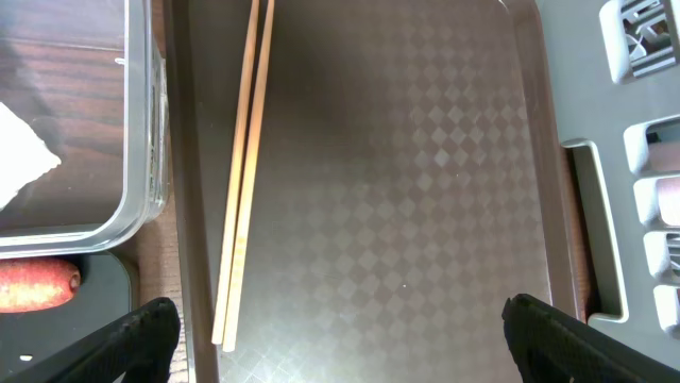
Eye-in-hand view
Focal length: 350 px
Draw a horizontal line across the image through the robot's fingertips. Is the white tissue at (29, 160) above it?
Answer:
yes
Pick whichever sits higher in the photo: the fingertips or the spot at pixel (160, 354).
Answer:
the fingertips
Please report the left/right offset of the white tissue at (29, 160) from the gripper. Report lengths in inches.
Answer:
left by 6.9
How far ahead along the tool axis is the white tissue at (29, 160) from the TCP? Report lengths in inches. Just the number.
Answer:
4.3
